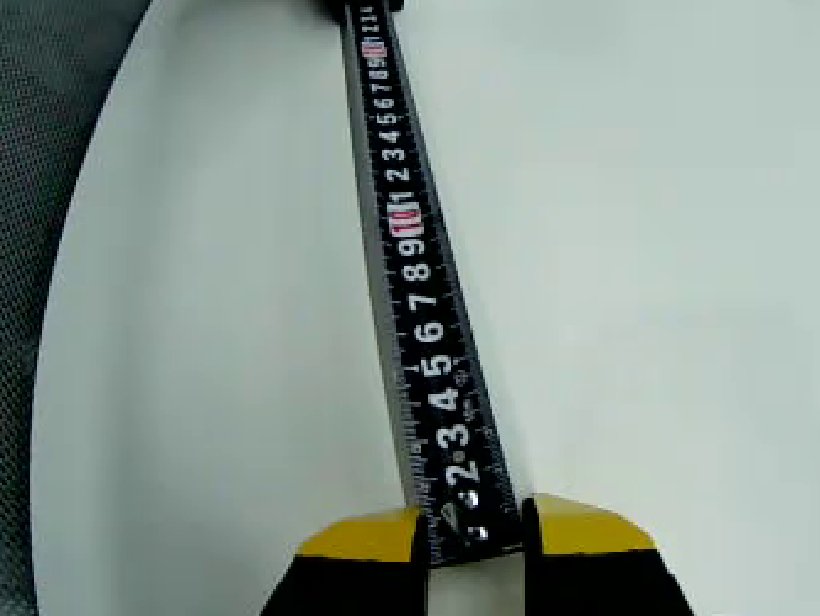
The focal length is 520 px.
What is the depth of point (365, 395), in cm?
14.7
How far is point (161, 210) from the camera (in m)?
0.191
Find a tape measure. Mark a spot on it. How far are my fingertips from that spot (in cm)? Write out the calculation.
Where the fingertips would meet: at (477, 500), depth ≈ 12.5 cm
Tape measure: at (444, 425), depth ≈ 13.2 cm
Forward = object depth - fingertip depth = 13.2 - 12.5 = 0.7 cm
Right of the fingertips ≈ -0.9 cm
Down from the fingertips ≈ -1.9 cm
Straight-line distance = sqrt(forward^2 + right^2 + down^2) = sqrt(0.7^2 + (-0.9)^2 + (-1.9)^2) = 2.2 cm
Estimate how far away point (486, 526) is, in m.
0.113
